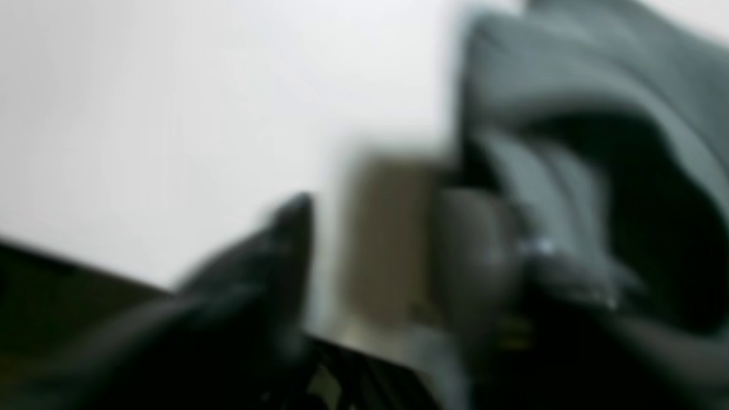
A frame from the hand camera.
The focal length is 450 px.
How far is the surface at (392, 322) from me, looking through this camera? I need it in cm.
18.1 cm.

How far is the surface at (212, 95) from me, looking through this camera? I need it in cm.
14.9 cm.

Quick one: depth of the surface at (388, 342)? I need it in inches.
7.2 in.

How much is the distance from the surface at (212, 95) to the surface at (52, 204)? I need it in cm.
5.9 cm.

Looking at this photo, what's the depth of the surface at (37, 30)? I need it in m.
0.134 m.

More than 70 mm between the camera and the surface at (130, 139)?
Yes.

